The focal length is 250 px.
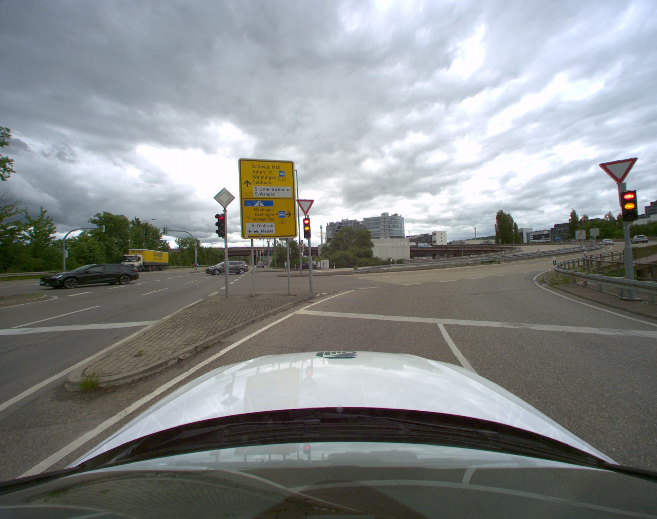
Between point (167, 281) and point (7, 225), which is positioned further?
point (7, 225)

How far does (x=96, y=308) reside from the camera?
8310mm

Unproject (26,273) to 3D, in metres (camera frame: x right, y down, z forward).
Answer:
(-33.37, 1.63, 26.79)

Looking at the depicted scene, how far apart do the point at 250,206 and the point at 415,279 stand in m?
11.9

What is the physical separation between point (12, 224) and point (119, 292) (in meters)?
28.6

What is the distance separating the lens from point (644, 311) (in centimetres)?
605

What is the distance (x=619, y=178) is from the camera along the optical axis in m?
7.73

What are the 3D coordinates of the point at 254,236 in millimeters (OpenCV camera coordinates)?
(-3187, -876, 10003)

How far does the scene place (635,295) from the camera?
791 cm

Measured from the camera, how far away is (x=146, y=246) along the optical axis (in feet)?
182

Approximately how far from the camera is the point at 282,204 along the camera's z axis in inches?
407

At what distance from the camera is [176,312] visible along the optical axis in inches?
294

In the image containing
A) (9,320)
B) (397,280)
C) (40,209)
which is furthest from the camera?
(40,209)

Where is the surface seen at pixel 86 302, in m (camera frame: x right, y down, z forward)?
(-9.63, 1.73, 9.61)

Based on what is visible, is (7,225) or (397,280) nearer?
(397,280)

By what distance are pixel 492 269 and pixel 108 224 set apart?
183ft

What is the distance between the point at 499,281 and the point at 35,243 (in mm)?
47224

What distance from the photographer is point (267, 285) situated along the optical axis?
51.8ft

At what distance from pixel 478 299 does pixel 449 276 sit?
10016 mm

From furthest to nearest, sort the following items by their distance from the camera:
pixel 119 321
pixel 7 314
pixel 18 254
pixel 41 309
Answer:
pixel 18 254 > pixel 41 309 > pixel 7 314 > pixel 119 321

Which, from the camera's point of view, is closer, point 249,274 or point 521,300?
point 521,300

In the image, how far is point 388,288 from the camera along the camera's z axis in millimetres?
12527

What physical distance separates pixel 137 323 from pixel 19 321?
3.51 metres
